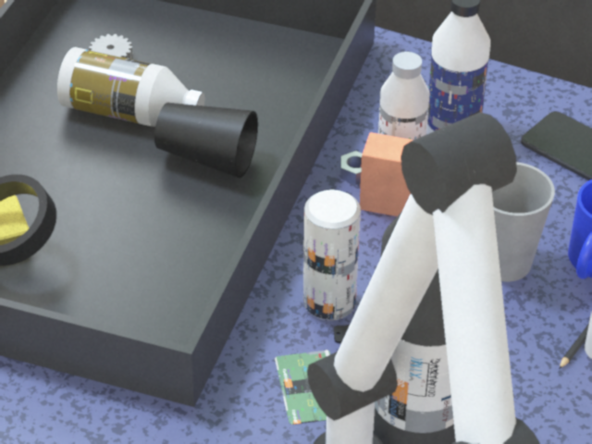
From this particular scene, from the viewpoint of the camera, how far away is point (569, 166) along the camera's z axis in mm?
1762

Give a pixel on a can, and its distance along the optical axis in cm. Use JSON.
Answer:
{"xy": [330, 254], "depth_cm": 153.3}

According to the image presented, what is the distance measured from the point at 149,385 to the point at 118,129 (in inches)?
15.49

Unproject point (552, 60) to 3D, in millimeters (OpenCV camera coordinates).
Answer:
(328, -206, 2054)

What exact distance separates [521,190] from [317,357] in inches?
10.78

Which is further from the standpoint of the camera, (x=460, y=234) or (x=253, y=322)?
(x=253, y=322)

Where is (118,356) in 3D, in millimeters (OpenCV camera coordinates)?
(-166, 126, 1504)

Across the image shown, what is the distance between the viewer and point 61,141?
179.2 cm

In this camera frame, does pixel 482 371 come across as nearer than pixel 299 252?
Yes

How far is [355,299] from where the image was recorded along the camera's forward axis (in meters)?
1.603

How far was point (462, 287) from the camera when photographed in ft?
3.441

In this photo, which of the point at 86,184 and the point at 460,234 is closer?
the point at 460,234

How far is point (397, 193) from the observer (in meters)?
1.689

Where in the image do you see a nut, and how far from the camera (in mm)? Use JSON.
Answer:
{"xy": [348, 166], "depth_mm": 1743}

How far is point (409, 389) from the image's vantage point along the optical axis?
4.628ft

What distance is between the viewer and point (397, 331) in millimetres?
1249

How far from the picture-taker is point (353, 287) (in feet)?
5.189

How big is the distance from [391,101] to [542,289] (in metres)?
0.253

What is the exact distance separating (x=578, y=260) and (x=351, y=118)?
1.166 feet
